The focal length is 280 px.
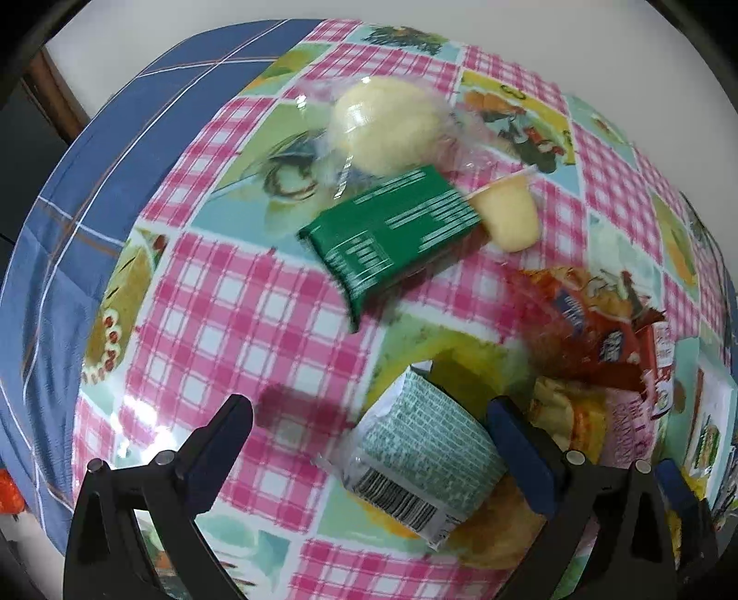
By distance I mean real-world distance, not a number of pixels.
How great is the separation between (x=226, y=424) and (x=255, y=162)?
148 mm

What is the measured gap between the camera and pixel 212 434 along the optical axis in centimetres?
7.7

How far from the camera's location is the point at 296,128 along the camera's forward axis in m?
0.155

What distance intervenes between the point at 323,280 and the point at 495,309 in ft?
0.288

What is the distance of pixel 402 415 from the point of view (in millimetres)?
98

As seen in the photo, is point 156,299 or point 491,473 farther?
point 156,299

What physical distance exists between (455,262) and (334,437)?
0.103 m

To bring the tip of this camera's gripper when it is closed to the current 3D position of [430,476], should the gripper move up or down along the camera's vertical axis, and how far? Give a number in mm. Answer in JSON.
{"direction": "down", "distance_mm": 24}

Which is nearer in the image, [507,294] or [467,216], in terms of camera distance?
[467,216]

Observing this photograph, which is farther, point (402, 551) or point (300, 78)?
point (300, 78)

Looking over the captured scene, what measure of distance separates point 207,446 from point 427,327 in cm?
10.4

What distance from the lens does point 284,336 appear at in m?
0.126

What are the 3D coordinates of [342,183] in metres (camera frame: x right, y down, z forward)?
(-0.012, -0.063, 0.124)

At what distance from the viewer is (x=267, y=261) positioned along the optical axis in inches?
5.24

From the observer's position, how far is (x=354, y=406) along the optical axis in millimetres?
121

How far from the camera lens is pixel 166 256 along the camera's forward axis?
0.428 ft

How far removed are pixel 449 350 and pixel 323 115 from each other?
0.440 feet

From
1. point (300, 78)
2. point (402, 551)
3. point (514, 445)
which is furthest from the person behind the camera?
point (300, 78)

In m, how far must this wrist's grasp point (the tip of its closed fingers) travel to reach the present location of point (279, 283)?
0.066

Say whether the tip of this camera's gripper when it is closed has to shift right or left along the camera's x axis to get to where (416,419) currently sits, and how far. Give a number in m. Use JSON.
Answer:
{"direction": "right", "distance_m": 0.018}

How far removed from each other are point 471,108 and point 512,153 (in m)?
0.051

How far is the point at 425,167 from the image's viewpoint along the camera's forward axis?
123 mm

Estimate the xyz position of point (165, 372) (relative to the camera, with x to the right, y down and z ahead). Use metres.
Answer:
(-0.104, 0.028, 0.117)

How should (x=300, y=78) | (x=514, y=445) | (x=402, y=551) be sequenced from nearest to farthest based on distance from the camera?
(x=514, y=445)
(x=402, y=551)
(x=300, y=78)

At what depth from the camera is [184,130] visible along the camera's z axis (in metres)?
0.154

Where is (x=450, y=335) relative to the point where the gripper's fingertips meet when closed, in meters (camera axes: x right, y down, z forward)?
(0.040, -0.026, 0.000)

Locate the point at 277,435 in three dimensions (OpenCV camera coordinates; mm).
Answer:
(-41, 53, 116)
